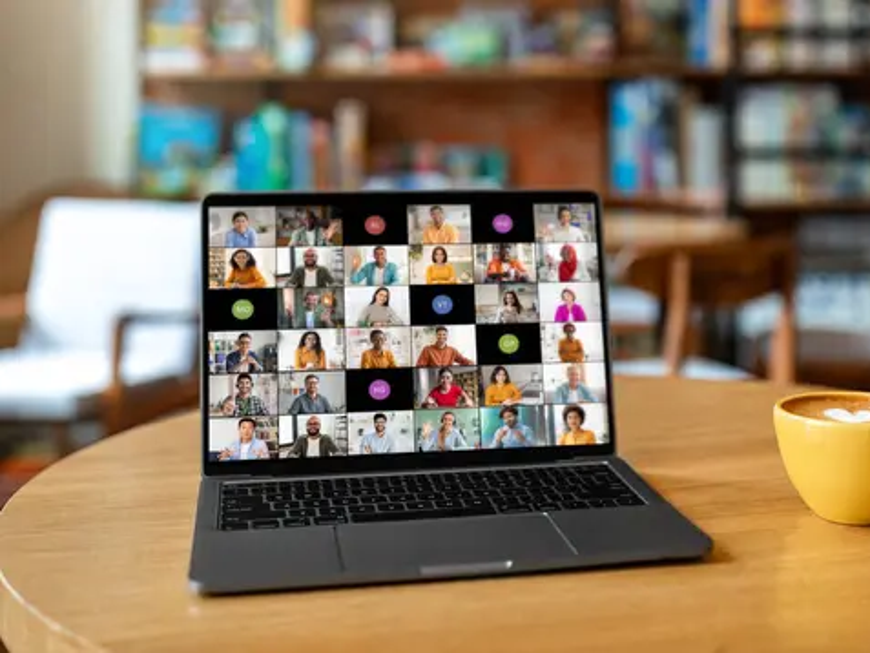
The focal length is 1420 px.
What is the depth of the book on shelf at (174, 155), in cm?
416.4
